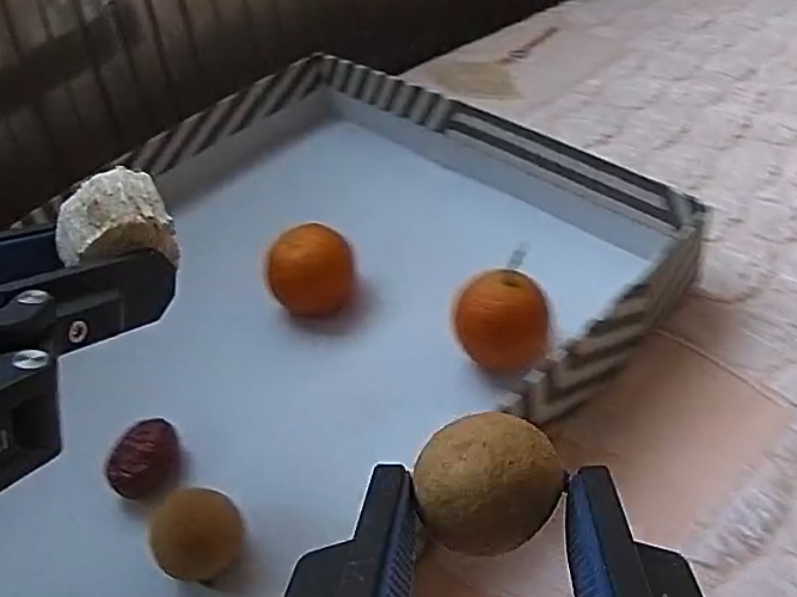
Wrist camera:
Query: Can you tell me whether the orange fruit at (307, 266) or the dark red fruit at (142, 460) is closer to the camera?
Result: The dark red fruit
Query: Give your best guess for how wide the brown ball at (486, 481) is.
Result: Approximately 24 mm
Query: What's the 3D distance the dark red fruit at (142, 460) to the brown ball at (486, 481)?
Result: Approximately 148 mm
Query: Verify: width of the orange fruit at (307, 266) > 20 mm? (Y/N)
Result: Y
